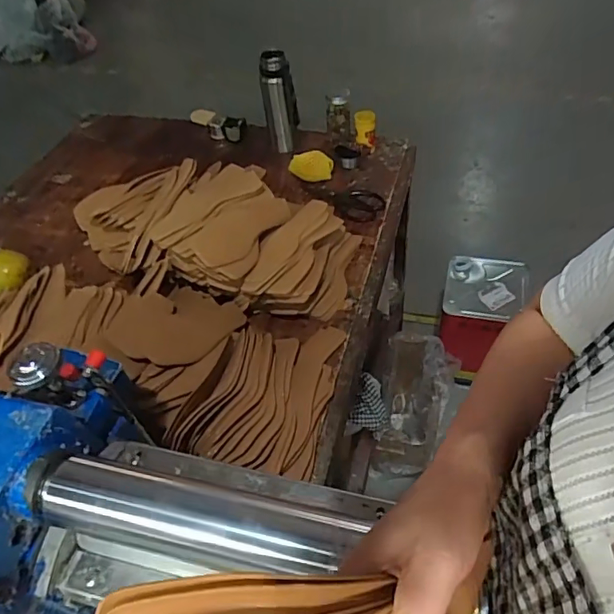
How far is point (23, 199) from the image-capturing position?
1209 millimetres

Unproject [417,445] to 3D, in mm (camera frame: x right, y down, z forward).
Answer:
(283, 352, 1250)

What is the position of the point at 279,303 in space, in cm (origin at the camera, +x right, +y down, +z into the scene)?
(-4.4, -0.6, 83.0)

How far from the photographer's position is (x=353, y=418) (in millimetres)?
1143

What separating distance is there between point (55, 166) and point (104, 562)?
109.7cm

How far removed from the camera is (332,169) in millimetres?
1104

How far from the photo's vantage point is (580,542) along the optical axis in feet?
0.719

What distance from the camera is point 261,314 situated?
2.920ft

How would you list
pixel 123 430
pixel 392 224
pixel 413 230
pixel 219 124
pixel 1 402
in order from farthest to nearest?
pixel 413 230 > pixel 219 124 > pixel 392 224 > pixel 123 430 > pixel 1 402

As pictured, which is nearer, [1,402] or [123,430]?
[1,402]

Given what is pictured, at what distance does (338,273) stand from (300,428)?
0.323m

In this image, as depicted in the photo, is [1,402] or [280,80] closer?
[1,402]

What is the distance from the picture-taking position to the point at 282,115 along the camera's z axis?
3.767 ft

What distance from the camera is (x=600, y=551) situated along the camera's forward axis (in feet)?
0.690

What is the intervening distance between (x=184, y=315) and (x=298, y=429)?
10.36 inches

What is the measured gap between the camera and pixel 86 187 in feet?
3.869

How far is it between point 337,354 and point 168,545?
1.638 feet

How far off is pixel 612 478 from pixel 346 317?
66.6 cm

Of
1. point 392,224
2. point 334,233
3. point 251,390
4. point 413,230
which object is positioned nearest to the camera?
point 251,390

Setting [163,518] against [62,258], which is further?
[62,258]

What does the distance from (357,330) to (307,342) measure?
0.317 feet

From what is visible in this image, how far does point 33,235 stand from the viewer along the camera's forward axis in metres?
1.112

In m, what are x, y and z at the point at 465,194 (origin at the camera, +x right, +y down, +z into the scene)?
(0.629, -0.444, 1.963)
